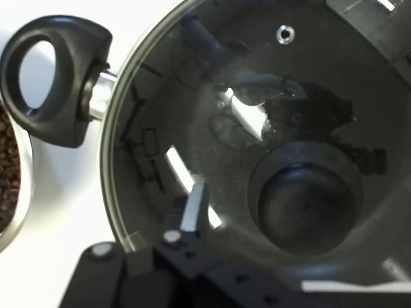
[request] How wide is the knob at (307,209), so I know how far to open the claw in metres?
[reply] about 0.055 metres
